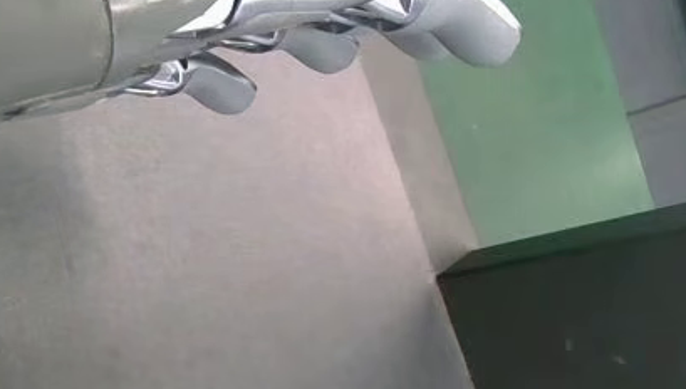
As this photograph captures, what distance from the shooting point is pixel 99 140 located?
0.20 m

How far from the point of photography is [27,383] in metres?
0.17

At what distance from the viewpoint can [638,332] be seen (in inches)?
10.28

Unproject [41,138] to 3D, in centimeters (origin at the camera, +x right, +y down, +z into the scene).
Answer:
(-7.8, -1.4, 18.7)

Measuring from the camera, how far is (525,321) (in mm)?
289

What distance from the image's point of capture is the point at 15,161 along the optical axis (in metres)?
0.18

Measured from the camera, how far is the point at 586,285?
27.0 cm

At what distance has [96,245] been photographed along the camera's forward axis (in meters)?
0.19

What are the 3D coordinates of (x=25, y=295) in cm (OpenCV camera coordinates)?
(-7.7, 2.5, 17.4)

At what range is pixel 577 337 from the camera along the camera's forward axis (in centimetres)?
27.6

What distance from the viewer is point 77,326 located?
0.18 meters

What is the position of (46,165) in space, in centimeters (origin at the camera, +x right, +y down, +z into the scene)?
(-7.6, -0.7, 18.7)
